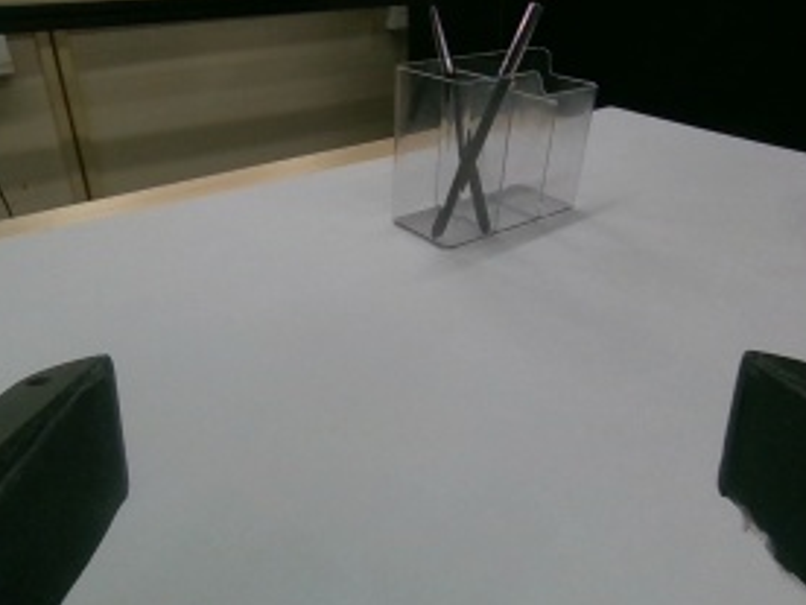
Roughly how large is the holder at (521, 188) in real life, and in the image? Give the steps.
True size ≈ 12.1 cm
Edges: (494, 54), (494, 232)
Size in the image = 232 − 54 = 178 px
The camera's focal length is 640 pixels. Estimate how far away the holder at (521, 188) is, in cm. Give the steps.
Depth = focal length × true size ÷ size in the image = 640 × 12.1 ÷ 178 = 43.5 cm
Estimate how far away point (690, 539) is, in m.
0.211
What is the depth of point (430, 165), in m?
0.385
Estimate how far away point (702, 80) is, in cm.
93.1
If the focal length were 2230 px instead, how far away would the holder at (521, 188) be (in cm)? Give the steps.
Depth = focal length × true size ÷ size in the image = 2230 × 12.1 ÷ 178 = 151.6 cm
